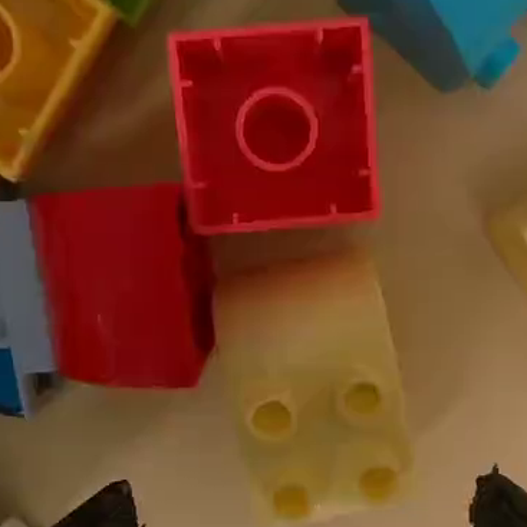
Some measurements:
If the pale yellow sloped block near column 315, row 389 and the blue block near column 451, row 6 were packed into a tray keeping their left-to-right order from the photo, which end would the blue block near column 451, row 6 go in, left or right?
Right
In image coordinates where y increases downward, which object has the bigger y value: the pale yellow sloped block near column 315, row 389 or the blue block near column 451, row 6?
The pale yellow sloped block
After rotating the image 360 degrees, does the red square block near column 276, row 128 appear to the left of the blue block near column 451, row 6?
Yes
